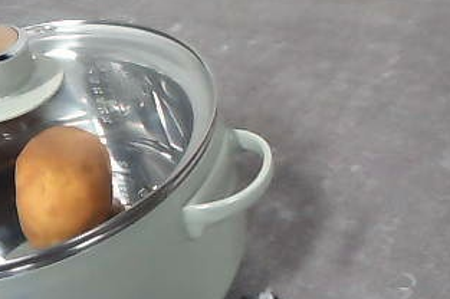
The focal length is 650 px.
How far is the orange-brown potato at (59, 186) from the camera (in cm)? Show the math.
Actual span ≈ 5.8 cm
Opposite edges: (14, 190), (110, 183)
Span in pixels = √((110 - 14)² + (190 - 183)²) = 96 px
Depth = focal length · actual span / span in pixels = 650 · 5.8 / 96 = 39.3 cm
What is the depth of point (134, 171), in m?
0.491
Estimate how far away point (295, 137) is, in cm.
57.3
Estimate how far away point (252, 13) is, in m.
0.752
